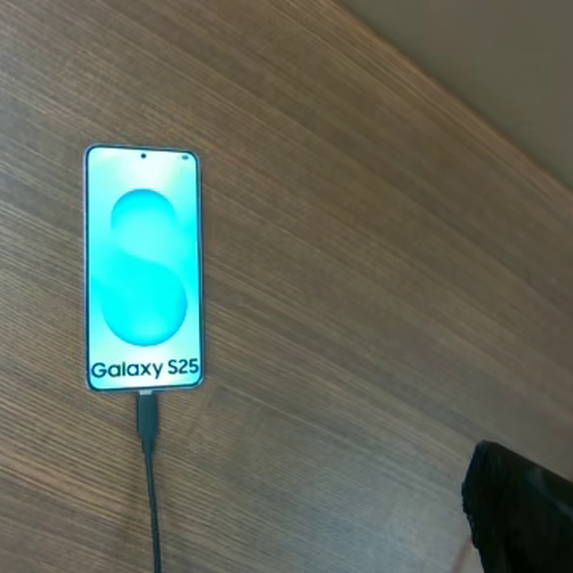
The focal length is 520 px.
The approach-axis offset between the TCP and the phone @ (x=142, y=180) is 246 mm.
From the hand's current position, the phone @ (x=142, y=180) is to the left.
